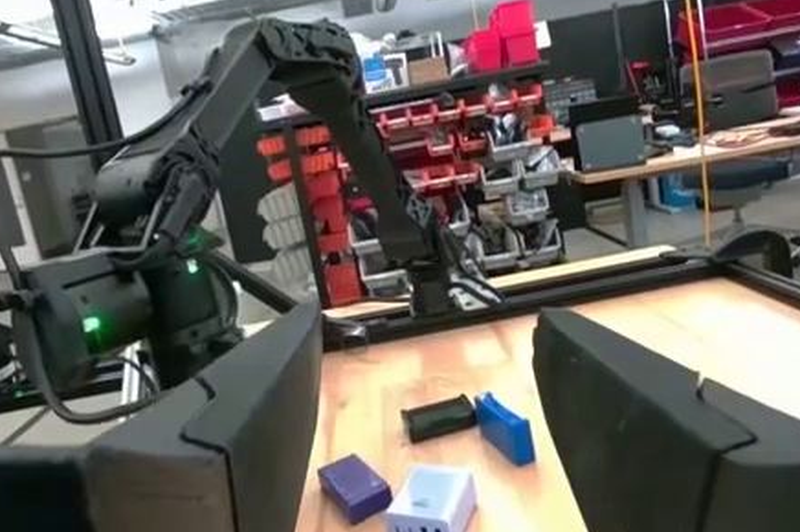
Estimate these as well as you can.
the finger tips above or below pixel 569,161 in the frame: below
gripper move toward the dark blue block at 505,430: right: 9.6 cm, then down: 25.6 cm, then forward: 27.6 cm
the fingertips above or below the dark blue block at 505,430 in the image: above
